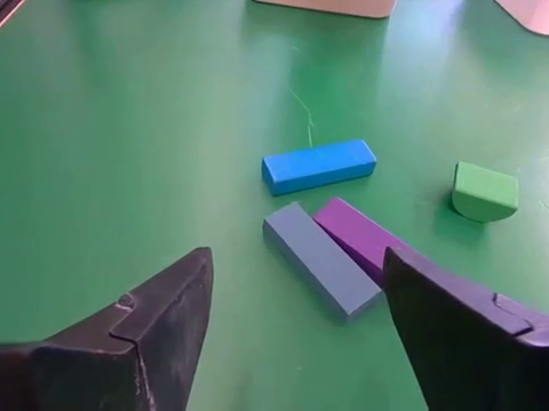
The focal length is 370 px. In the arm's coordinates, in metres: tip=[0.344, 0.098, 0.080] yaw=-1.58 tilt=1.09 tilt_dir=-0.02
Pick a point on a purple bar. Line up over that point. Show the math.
Purple bar: pixel (363, 236)
Going straight down, the gripper lands at: (288, 370)
Error right in the image ≈ 0.043 m
Error up in the image ≈ 0.068 m
Image right, in the arm's axes = (cos(yaw), sin(yaw)) = (cos(-1.58), sin(-1.58)) = (-0.009, -1.000)
Image up, in the arm's axes = (-sin(yaw), cos(yaw)) = (1.000, -0.009)
Move = error right * image right + error up * image up = 0.043 * (-0.009, -1.000) + 0.068 * (1.000, -0.009) = (0.068, -0.044) m
New position = tip + move = (0.344, 0.098) + (0.068, -0.044) = (0.412, 0.054) m
Length of the move = sqrt(0.068^2 + (-0.044)^2) = 0.081 m
Lined up already (within 0.02 m)? 0.081 >= 0.02, so no
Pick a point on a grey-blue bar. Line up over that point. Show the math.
Grey-blue bar: pixel (321, 259)
Going straight down, the gripper lands at: (288, 370)
Error right in the image ≈ 0.019 m
Error up in the image ≈ 0.053 m
Image right, in the arm's axes = (cos(yaw), sin(yaw)) = (cos(-1.58), sin(-1.58)) = (-0.009, -1.000)
Image up, in the arm's axes = (-sin(yaw), cos(yaw)) = (1.000, -0.009)
Move = error right * image right + error up * image up = 0.019 * (-0.009, -1.000) + 0.053 * (1.000, -0.009) = (0.053, -0.019) m
New position = tip + move = (0.344, 0.098) + (0.053, -0.019) = (0.397, 0.079) m
Length of the move = sqrt(0.053^2 + (-0.019)^2) = 0.056 m
Lined up already (within 0.02 m)? 0.056 >= 0.02, so no
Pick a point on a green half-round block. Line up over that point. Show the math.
Green half-round block: pixel (485, 190)
Going straight down, the gripper lands at: (288, 370)
Error right in the image ≈ 0.125 m
Error up in the image ≈ 0.103 m
Image right, in the arm's axes = (cos(yaw), sin(yaw)) = (cos(-1.58), sin(-1.58)) = (-0.009, -1.000)
Image up, in the arm's axes = (-sin(yaw), cos(yaw)) = (1.000, -0.009)
Move = error right * image right + error up * image up = 0.125 * (-0.009, -1.000) + 0.103 * (1.000, -0.009) = (0.102, -0.126) m
New position = tip + move = (0.344, 0.098) + (0.102, -0.126) = (0.446, -0.028) m
Length of the move = sqrt(0.102^2 + (-0.126)^2) = 0.162 m
Lined up already (within 0.02 m)? 0.162 >= 0.02, so no
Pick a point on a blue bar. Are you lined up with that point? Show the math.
Blue bar: pixel (320, 166)
Going straight down, the gripper lands at: (288, 370)
Error right in the image ≈ 0.023 m
Error up in the image ≈ 0.126 m
Image right, in the arm's axes = (cos(yaw), sin(yaw)) = (cos(-1.58), sin(-1.58)) = (-0.009, -1.000)
Image up, in the arm's axes = (-sin(yaw), cos(yaw)) = (1.000, -0.009)
Move = error right * image right + error up * image up = 0.023 * (-0.009, -1.000) + 0.126 * (1.000, -0.009) = (0.126, -0.024) m
New position = tip + move = (0.344, 0.098) + (0.126, -0.024) = (0.470, 0.074) m
Length of the move = sqrt(0.126^2 + (-0.024)^2) = 0.128 m
Lined up (within 0.02 m)? 0.128 >= 0.02, so no
